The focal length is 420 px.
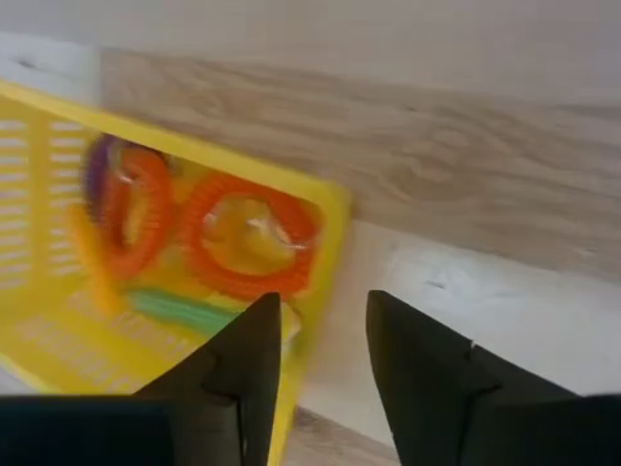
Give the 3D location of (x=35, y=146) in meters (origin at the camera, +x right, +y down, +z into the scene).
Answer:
(-0.115, -0.036, 0.169)

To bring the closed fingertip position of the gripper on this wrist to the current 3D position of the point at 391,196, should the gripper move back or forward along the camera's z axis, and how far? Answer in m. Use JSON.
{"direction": "forward", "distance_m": 0.034}

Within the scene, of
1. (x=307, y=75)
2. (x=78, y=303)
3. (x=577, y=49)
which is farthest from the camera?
(x=78, y=303)

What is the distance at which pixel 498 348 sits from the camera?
0.142 meters

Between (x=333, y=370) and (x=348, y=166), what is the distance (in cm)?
8.2

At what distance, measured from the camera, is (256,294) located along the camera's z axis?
15.8cm

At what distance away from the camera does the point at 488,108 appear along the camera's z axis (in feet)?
0.415

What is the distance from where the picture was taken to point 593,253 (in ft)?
0.409

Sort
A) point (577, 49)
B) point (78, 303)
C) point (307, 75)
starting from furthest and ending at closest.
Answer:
point (78, 303)
point (307, 75)
point (577, 49)

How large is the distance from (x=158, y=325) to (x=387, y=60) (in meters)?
0.147

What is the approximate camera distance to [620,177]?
0.387 feet

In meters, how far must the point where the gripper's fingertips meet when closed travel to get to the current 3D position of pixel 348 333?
0.058

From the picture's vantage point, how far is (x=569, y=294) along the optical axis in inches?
5.10

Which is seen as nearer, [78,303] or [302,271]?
[302,271]

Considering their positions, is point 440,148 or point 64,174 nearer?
point 440,148

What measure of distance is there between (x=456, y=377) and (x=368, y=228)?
3.53 inches

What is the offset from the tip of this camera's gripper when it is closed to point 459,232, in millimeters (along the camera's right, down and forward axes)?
(44, -20, 28)

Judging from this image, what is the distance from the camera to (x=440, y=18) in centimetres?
12.6

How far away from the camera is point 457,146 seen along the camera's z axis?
132mm

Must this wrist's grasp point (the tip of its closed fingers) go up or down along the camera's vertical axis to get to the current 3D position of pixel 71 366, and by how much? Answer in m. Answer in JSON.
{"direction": "down", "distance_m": 0.035}

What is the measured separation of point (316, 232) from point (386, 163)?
34 millimetres

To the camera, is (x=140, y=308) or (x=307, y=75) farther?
(x=140, y=308)

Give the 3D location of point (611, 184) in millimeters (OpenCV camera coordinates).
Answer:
(83, -13, 119)

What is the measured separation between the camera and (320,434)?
180mm

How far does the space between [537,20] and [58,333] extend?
21.3cm

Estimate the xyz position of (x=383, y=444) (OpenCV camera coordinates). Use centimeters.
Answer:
(2.9, 8.5, 16.9)
